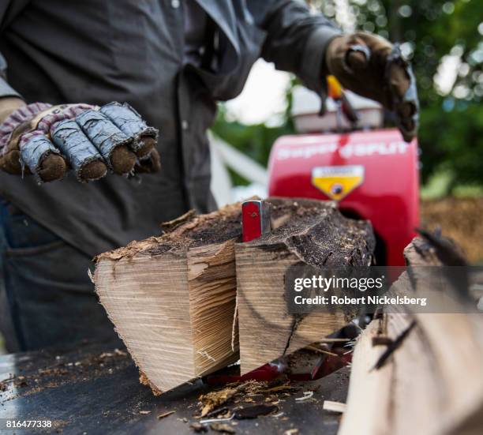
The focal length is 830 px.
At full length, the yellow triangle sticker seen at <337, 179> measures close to 8 centimeters.
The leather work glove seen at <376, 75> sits 128 centimeters from the camera.
